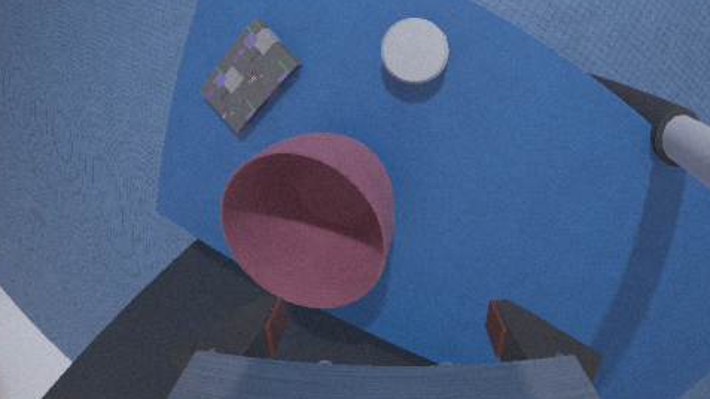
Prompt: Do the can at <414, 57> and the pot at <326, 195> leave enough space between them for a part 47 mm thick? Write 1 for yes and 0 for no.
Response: 1

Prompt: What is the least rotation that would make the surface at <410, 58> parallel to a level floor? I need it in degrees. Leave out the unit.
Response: 0

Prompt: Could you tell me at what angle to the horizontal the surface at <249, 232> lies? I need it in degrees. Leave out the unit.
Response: 87

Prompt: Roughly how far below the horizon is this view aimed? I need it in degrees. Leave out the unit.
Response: 61

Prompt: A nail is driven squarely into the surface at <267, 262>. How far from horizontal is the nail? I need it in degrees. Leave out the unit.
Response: 2

